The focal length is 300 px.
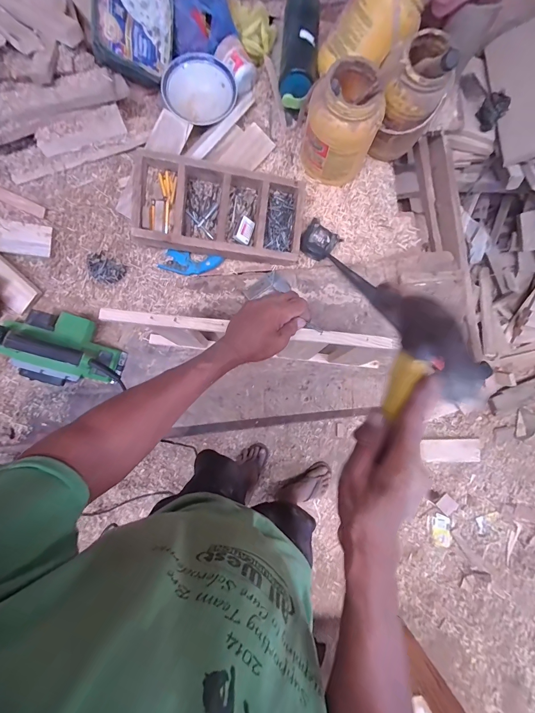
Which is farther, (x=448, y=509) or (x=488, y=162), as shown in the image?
(x=448, y=509)

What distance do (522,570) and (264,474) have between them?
123.2cm

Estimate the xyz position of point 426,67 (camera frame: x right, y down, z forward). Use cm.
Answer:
(32.9, -59.9, 62.7)

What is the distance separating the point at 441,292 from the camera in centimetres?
74.6

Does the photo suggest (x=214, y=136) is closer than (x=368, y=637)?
No

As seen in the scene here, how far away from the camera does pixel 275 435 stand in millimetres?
1442

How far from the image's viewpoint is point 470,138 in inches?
38.45

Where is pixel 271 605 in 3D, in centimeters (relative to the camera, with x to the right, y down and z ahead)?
(0.5, 26.9, 32.7)

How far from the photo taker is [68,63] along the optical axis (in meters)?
0.676

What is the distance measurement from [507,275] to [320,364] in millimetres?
1219

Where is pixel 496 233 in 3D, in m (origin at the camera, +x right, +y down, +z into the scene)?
(1.003, -0.540, 1.327)

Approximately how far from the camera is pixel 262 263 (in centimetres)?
77.6

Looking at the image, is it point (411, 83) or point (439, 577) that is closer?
point (411, 83)

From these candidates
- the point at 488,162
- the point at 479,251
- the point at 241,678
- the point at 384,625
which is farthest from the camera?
the point at 479,251

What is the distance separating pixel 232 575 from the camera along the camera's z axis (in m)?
0.325

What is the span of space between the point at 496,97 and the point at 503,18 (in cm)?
32.4

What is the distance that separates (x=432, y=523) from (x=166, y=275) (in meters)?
1.531

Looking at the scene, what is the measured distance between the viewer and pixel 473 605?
1.351m

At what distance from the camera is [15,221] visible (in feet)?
2.339

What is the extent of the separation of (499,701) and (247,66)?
2.472 metres

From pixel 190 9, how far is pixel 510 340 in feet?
5.192

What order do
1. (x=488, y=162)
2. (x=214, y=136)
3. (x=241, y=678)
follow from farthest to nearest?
(x=488, y=162) > (x=214, y=136) > (x=241, y=678)

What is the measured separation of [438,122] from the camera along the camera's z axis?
2.673ft
